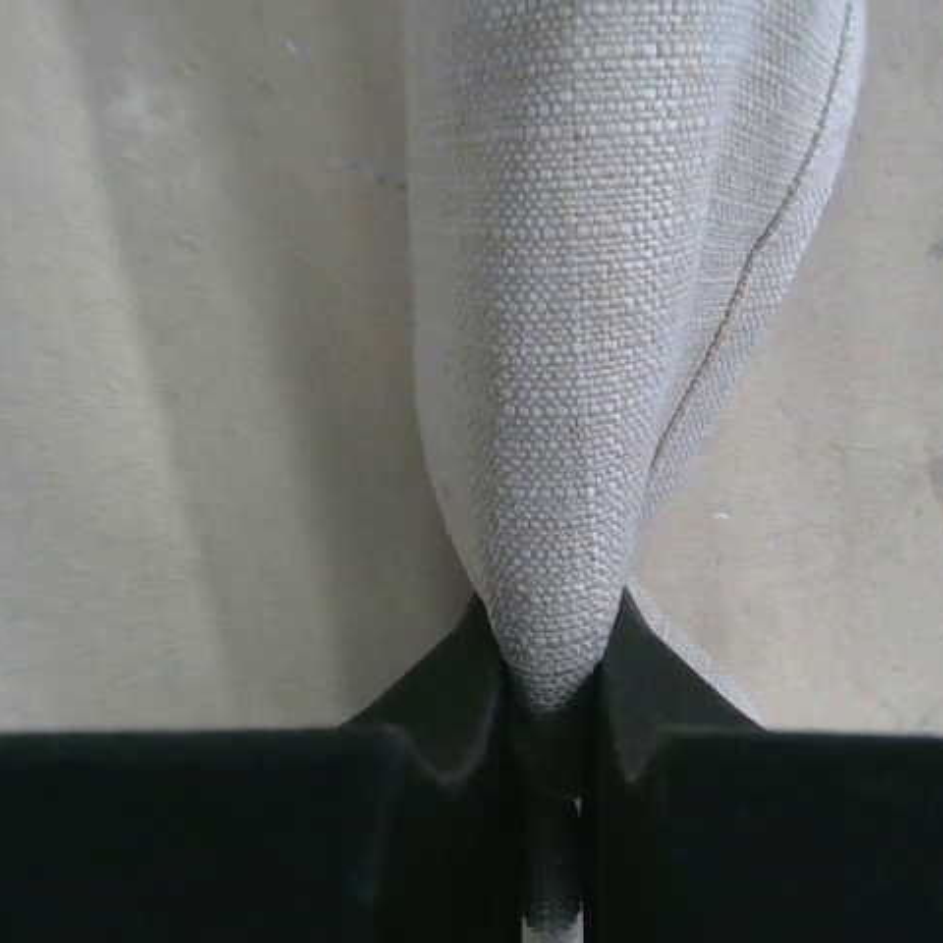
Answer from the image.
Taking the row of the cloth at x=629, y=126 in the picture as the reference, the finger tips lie below it.
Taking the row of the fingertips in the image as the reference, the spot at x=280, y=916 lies below it.
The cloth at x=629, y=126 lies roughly 8.0 centimeters from the fingertips.
